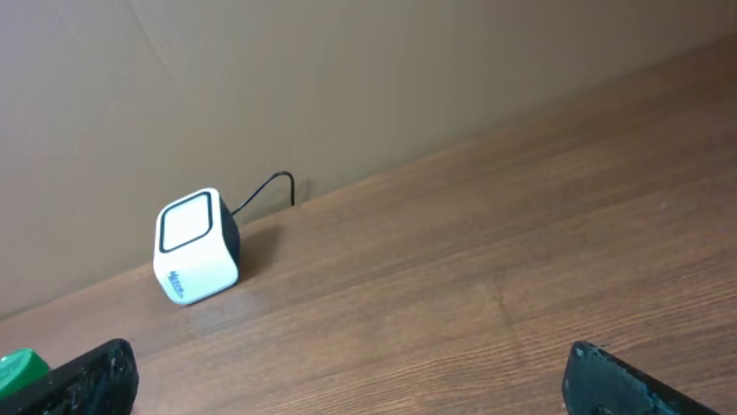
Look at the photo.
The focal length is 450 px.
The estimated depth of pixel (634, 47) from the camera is 587 millimetres.
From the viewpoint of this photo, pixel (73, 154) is 609 millimetres away.
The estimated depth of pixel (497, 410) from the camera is 271 millimetres.
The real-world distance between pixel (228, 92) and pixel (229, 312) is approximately 292 millimetres.
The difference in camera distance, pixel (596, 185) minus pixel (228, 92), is -164 millimetres.
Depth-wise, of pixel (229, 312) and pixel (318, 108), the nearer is pixel (229, 312).
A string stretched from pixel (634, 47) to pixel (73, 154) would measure 780 millimetres.
